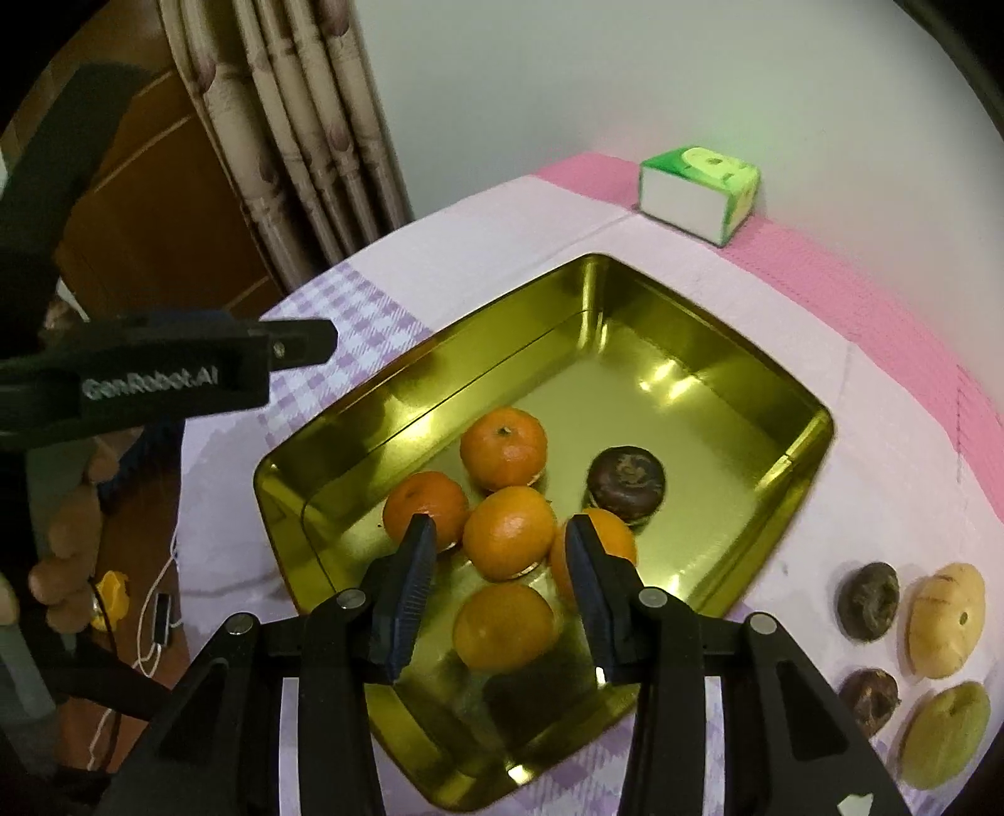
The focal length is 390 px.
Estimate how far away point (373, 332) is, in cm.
27.0
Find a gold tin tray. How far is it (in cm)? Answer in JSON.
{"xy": [722, 351], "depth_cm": 18.4}
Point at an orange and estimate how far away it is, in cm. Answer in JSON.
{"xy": [510, 532], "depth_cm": 14.9}
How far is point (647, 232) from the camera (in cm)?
31.1
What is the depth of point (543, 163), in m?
0.536
